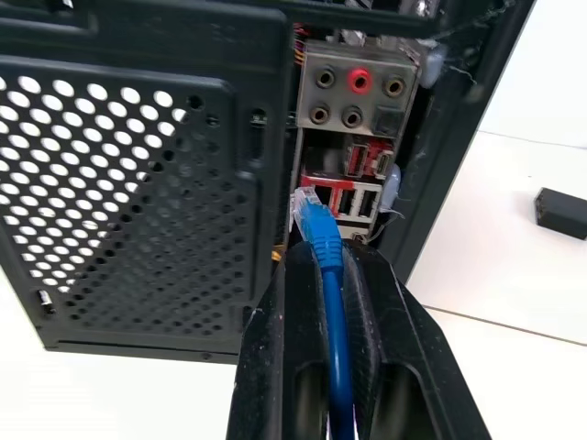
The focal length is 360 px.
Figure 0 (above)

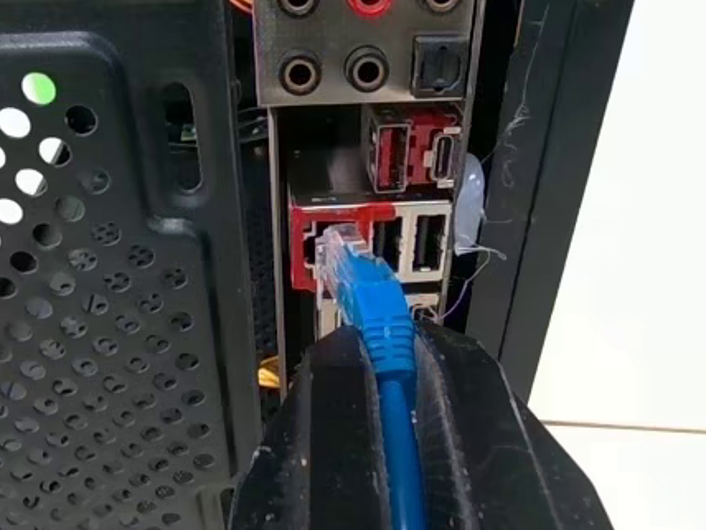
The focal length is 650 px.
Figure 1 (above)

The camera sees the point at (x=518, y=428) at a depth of 0.069 m.
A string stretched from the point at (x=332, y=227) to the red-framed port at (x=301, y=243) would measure 0.007 m.
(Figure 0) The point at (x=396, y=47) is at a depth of 0.130 m.
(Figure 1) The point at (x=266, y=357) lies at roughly 0.159 m from the camera.
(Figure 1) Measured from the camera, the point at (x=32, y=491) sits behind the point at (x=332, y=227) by 0.026 m.
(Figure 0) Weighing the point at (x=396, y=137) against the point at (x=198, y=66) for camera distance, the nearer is the point at (x=198, y=66).
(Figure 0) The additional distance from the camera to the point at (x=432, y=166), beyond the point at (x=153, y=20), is 0.044 m.
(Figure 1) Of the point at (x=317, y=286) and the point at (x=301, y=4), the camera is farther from the point at (x=317, y=286).
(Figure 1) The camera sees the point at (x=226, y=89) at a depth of 0.123 m.
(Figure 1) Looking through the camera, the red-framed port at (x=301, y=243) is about 0.135 m away.
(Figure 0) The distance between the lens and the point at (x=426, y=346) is 0.061 m.
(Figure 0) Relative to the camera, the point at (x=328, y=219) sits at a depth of 0.104 m.
